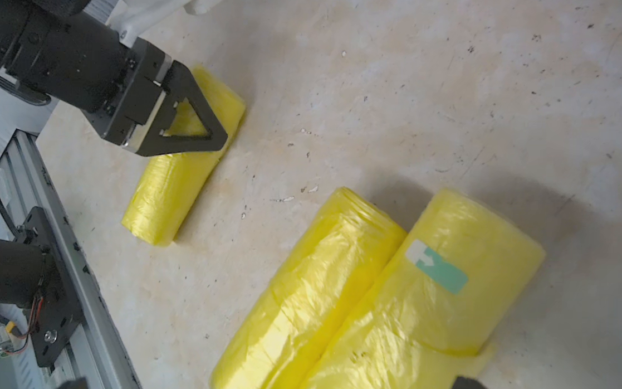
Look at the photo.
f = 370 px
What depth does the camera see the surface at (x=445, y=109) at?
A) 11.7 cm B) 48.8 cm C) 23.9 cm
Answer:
C)
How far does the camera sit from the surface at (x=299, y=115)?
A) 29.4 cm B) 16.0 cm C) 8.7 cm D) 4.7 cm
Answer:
A)
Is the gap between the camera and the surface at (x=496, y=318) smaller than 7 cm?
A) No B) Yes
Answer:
A)
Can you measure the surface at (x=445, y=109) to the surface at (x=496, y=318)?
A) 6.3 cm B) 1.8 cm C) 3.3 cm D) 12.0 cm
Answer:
D)
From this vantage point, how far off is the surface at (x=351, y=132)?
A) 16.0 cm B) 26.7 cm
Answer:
B)
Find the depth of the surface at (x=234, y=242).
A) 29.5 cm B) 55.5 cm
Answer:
A)
